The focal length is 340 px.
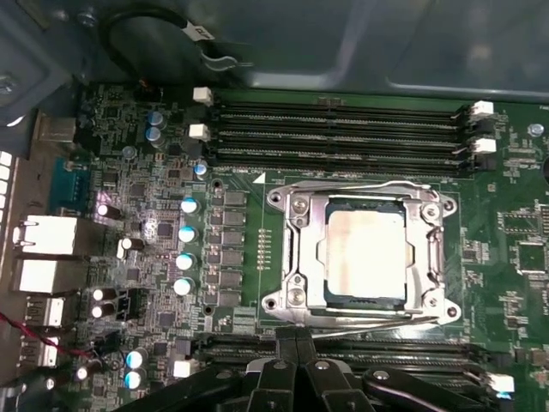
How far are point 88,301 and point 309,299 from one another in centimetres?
11.3

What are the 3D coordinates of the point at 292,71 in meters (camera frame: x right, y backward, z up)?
(0.010, -0.182, 0.074)

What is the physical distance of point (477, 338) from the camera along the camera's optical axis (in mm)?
174

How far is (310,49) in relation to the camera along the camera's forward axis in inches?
6.39

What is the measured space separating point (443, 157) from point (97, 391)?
8.54 inches

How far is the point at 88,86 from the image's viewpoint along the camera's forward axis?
0.192m

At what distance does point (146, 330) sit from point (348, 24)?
6.82 inches

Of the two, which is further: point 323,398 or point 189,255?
point 189,255

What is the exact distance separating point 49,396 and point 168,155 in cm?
13.3

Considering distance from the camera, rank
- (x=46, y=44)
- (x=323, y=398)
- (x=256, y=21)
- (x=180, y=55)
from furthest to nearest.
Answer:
(x=180, y=55) → (x=256, y=21) → (x=46, y=44) → (x=323, y=398)

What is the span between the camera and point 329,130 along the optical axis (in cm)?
18.7

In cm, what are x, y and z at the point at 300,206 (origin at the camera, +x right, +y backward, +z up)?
(1.5, -17.8, 0.2)

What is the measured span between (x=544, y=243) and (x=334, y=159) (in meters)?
0.123

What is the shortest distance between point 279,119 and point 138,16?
0.083 metres

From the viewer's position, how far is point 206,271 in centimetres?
17.7

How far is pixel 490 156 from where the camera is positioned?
6.81 inches

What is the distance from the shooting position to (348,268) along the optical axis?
171mm

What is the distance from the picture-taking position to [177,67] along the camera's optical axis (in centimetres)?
17.8

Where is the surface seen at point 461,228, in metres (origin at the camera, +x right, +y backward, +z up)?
(0.102, -0.183, -0.010)

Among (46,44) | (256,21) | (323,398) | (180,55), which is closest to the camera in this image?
(323,398)

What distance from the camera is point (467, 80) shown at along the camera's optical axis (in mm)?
179

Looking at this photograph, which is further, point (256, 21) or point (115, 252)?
point (115, 252)
